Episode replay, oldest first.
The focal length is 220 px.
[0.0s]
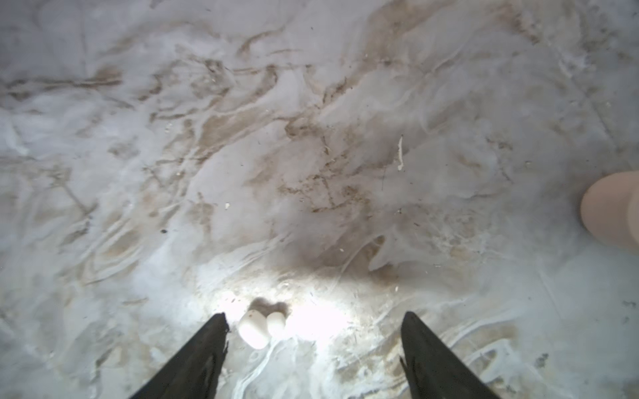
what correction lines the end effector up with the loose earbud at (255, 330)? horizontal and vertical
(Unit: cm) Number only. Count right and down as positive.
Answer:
(-3.6, 4.5)
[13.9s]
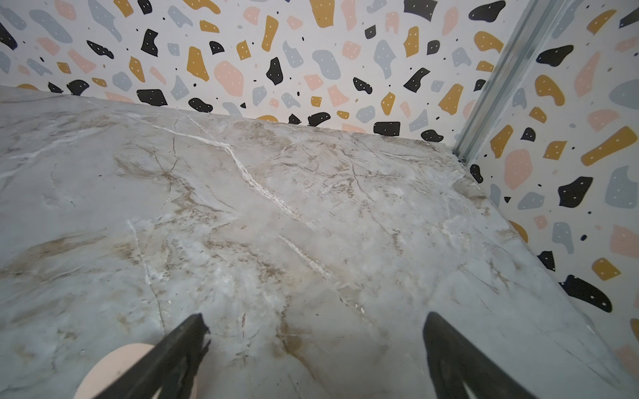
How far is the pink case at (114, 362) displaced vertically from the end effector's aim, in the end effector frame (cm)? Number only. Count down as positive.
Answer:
5.1
